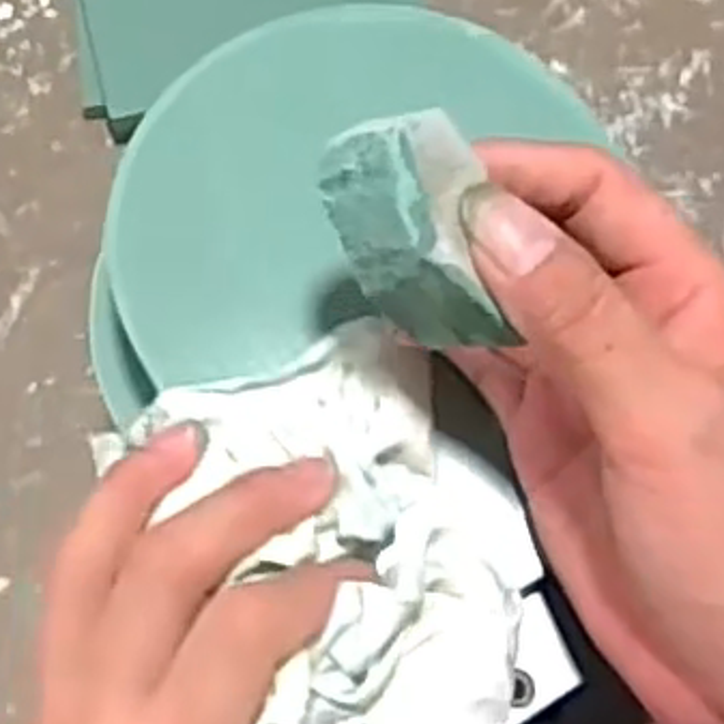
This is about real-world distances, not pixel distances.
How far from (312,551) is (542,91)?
0.157 metres

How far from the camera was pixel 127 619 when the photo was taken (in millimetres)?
291

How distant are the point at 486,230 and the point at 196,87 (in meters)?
0.137

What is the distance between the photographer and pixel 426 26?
37.8 cm

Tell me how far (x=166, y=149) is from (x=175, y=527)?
118mm

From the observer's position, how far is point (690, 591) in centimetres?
26.2

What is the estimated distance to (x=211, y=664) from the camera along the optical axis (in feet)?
0.916

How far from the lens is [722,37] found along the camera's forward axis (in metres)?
0.587

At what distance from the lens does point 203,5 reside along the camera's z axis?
54.3 cm

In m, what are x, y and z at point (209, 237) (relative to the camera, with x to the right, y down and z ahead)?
(-0.044, -0.036, 0.360)

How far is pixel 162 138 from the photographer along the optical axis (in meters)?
0.358

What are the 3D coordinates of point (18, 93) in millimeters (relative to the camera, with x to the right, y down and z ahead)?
(-158, -123, 562)

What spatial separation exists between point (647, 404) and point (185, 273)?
0.148 metres

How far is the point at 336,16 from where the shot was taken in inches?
14.80

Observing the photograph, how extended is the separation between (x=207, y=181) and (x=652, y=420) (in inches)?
6.29

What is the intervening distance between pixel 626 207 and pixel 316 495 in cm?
10.0

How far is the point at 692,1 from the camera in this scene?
59.4 centimetres

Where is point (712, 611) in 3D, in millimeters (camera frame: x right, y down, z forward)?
(68, 47, 262)
